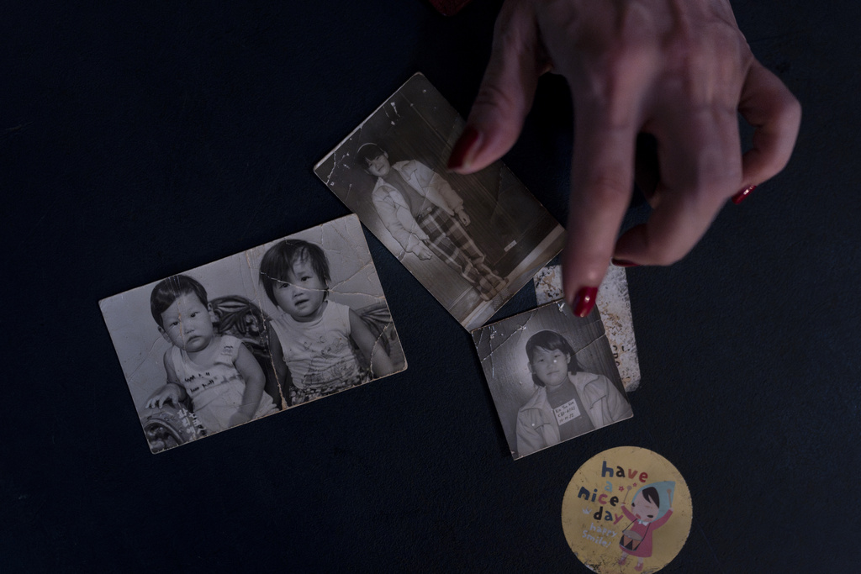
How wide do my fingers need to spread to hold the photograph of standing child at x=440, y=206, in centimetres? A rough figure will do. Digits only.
5

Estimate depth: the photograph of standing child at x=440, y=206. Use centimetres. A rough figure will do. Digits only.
23

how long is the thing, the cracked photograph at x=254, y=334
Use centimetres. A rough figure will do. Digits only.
10

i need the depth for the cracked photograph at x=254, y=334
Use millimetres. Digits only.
230

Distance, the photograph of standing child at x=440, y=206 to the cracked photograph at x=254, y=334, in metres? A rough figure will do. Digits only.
0.09

